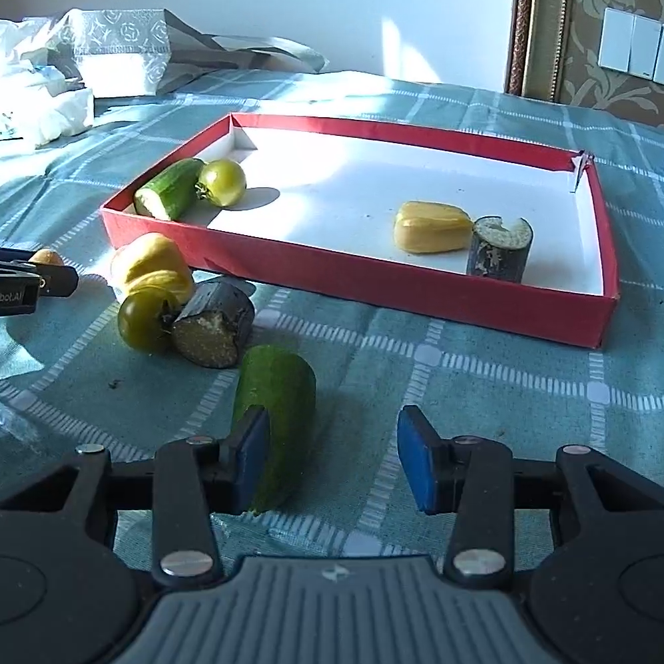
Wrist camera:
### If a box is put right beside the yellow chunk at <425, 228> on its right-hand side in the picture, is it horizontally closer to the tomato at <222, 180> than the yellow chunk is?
no

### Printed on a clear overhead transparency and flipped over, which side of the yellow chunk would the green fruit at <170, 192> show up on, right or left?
right

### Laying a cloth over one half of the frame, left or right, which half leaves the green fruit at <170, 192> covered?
left

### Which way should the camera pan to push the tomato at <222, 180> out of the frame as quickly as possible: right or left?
right

